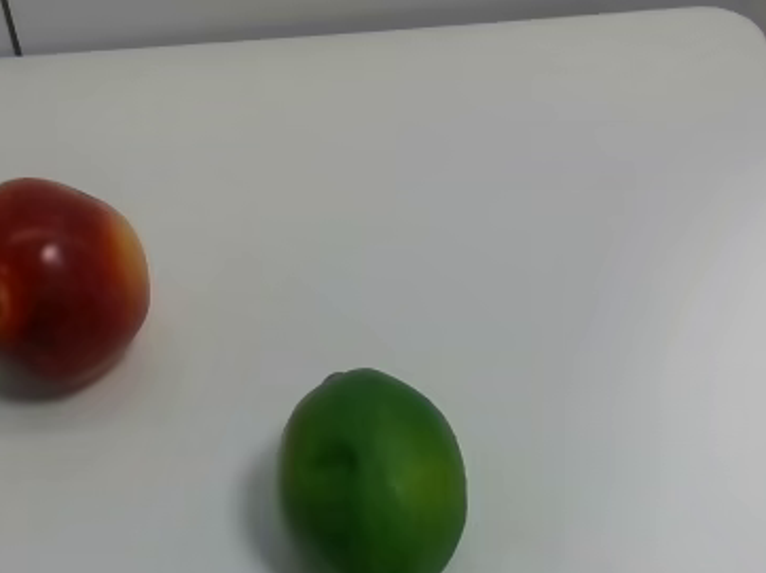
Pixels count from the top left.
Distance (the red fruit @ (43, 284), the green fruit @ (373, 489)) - 155 millimeters
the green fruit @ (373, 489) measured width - 71 millimeters
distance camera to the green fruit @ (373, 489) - 422 millimeters
